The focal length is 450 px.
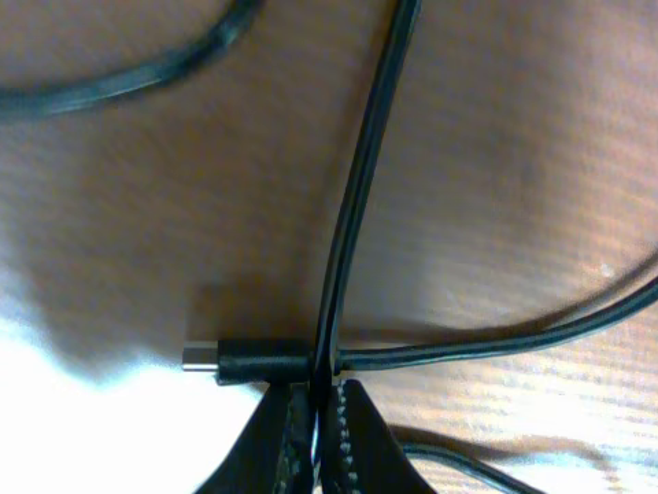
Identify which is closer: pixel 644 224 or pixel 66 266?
pixel 66 266

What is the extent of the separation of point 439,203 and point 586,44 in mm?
44

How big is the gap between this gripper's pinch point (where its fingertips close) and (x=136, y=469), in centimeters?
4.2

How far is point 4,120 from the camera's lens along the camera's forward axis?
0.069m

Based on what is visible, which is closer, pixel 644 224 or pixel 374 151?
pixel 374 151

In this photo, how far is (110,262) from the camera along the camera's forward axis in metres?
0.081

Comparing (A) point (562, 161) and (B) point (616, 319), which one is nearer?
(A) point (562, 161)

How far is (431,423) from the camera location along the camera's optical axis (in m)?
0.115

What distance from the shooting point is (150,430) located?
94 millimetres

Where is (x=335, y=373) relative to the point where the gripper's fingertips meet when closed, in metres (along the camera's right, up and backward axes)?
(0.005, 0.006, -0.004)

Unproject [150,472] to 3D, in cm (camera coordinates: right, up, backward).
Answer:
(-4.0, -5.1, -9.8)

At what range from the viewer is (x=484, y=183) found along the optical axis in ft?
0.314

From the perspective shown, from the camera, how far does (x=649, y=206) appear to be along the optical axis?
11.0cm

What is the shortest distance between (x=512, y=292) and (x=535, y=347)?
0.060ft

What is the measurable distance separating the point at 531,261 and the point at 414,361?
0.119 feet

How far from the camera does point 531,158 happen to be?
0.097 m

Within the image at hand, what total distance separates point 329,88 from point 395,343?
58 mm

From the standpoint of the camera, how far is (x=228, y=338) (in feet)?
0.302

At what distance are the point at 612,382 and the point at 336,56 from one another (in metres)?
0.118

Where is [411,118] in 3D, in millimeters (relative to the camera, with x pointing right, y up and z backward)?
(16, 25, -87)

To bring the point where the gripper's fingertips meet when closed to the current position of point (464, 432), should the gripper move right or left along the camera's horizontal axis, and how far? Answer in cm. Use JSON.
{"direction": "right", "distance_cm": 3.9}

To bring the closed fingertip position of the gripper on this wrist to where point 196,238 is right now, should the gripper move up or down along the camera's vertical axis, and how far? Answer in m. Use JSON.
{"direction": "up", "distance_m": 0.036}

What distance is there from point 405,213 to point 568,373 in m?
0.071

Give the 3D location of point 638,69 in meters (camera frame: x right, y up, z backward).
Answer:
(0.066, 0.038, -0.096)

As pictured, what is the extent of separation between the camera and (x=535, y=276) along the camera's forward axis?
0.354 feet
